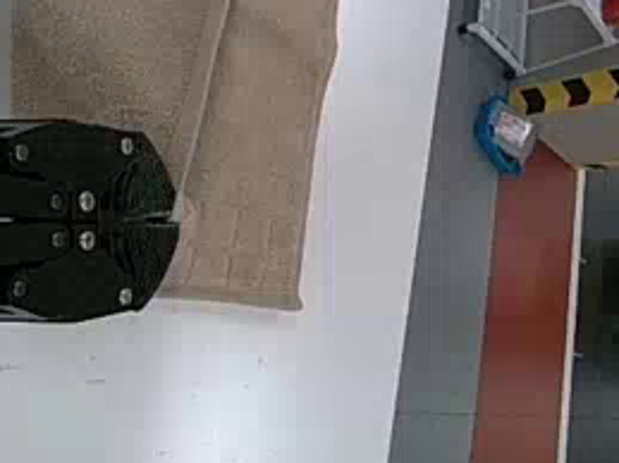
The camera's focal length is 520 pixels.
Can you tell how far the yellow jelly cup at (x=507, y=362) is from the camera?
I can't see the yellow jelly cup here.

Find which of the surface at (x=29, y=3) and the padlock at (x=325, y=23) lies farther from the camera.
I can't see the padlock here.

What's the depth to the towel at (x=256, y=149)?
14.7 in or so.

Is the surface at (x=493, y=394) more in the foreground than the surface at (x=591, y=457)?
yes

